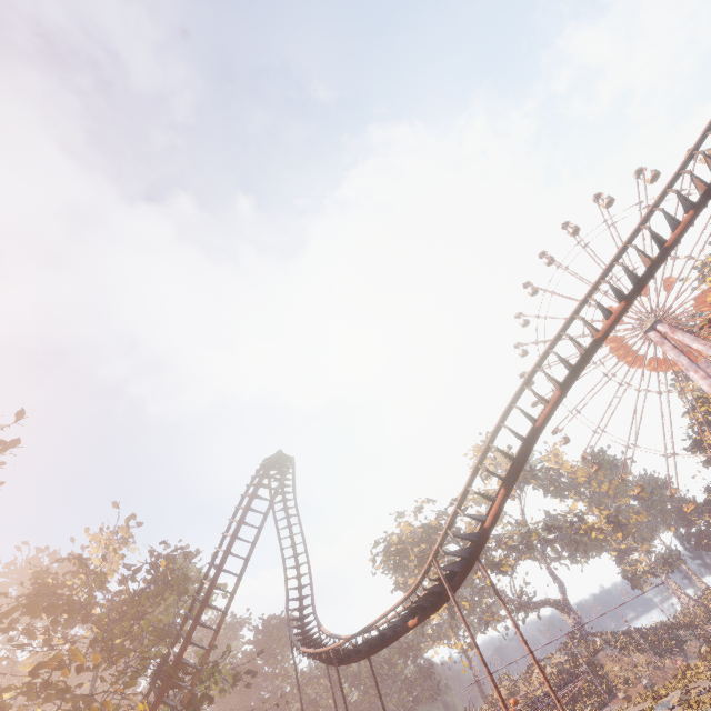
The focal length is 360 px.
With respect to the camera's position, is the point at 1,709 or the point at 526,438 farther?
the point at 1,709

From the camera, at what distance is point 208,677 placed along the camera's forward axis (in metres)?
20.4

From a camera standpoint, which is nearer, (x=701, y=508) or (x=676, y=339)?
(x=676, y=339)

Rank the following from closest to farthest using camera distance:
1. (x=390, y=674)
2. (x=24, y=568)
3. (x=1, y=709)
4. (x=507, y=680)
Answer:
(x=1, y=709) < (x=507, y=680) < (x=24, y=568) < (x=390, y=674)

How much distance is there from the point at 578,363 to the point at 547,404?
82.6 inches

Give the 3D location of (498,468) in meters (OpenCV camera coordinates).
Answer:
(26.33, 20.80, 65.56)

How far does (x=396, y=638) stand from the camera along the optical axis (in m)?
18.2

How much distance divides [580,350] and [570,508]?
72.9 m

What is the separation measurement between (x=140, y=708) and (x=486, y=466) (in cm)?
6016

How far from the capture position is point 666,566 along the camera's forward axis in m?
65.2

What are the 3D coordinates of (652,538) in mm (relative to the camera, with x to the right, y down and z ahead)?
(56739, 34892, 67875)

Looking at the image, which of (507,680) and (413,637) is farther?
(413,637)

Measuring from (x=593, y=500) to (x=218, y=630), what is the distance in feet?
226

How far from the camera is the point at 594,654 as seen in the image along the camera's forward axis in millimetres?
42531

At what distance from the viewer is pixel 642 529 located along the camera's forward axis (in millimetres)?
68438

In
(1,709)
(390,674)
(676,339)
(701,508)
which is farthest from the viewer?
(390,674)

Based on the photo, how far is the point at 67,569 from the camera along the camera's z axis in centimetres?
5772

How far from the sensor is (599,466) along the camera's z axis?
52031 mm

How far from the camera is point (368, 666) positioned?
67.0 m

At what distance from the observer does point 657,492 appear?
214 feet

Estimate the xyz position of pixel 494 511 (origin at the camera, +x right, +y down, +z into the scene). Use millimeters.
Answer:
(5426, 6075, 13836)

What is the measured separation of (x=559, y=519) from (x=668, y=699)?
1921 inches

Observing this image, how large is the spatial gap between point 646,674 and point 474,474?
4140 centimetres
